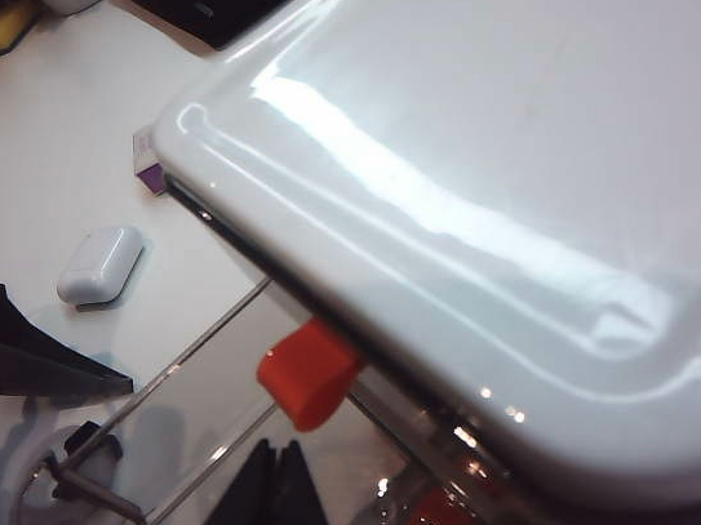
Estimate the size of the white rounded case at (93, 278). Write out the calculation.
True size ≈ 5.5 cm
Endpoints: (79, 306), (120, 228)
Size in pixels = √((120 − 79)² + (306 − 228)²) = 88 px
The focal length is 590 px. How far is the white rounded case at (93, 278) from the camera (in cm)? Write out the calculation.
Distance from the camera = focal length × true size / size in pixels = 590 × 5.5 / 88 = 36.9 cm
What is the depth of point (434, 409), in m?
0.077
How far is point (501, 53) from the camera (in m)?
0.107
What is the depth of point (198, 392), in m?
0.293
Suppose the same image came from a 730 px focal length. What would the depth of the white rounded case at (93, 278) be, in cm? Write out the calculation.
Distance from the camera = focal length × true size / size in pixels = 730 × 5.5 / 88 = 45.6 cm
